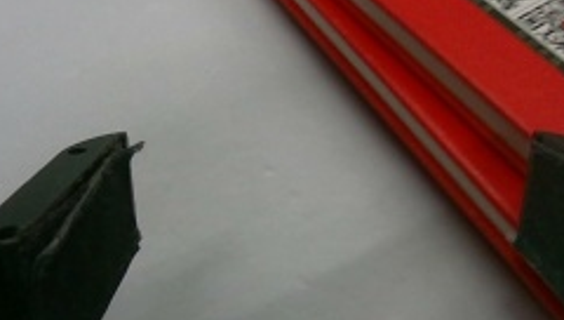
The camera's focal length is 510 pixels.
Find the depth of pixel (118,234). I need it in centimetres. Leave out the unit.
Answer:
8.4
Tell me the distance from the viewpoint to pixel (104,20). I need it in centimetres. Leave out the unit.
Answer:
16.4
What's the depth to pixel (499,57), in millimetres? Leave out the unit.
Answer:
111
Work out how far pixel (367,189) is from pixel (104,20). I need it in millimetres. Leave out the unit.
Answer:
100
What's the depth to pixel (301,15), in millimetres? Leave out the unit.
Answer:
155
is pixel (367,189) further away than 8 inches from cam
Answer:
No
